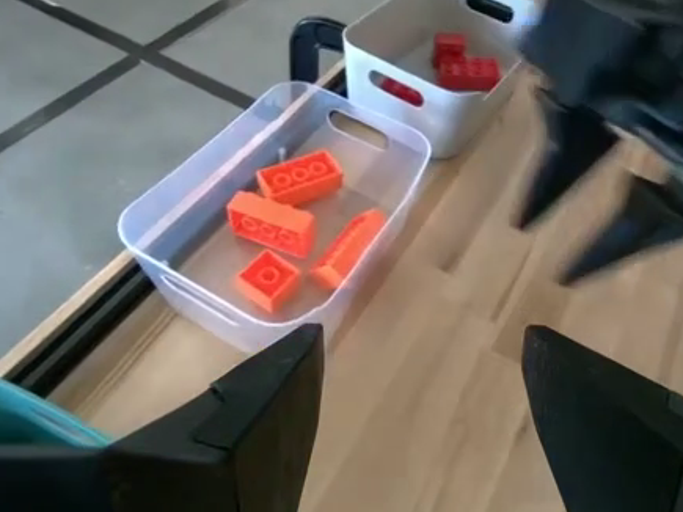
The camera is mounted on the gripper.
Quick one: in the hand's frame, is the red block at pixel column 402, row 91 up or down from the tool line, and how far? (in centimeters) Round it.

The up/down move of the end effector in its own frame that lines it up with the red block at pixel column 402, row 91 is 4 cm up.

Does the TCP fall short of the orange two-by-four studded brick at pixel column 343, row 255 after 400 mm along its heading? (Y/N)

N

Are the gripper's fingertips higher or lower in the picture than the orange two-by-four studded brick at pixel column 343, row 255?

The gripper's fingertips are lower in the picture.

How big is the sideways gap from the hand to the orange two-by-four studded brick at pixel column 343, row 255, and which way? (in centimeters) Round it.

For the orange two-by-four studded brick at pixel column 343, row 255: 4 cm to the left.

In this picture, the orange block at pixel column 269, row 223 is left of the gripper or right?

Left, I think.

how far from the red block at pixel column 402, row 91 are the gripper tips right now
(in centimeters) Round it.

About 39 cm from the red block at pixel column 402, row 91.

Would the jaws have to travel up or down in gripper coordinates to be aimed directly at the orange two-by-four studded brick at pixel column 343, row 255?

To aim directly at the orange two-by-four studded brick at pixel column 343, row 255, the end effector must shift, in its own frame, down.

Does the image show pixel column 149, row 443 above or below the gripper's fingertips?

In the image, pixel column 149, row 443 is below the gripper's fingertips.

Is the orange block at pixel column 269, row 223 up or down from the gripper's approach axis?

In the gripper's own frame, the vertical direction toward the orange block at pixel column 269, row 223 is down.

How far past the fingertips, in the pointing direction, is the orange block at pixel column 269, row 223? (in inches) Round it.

Approximately 11 in.

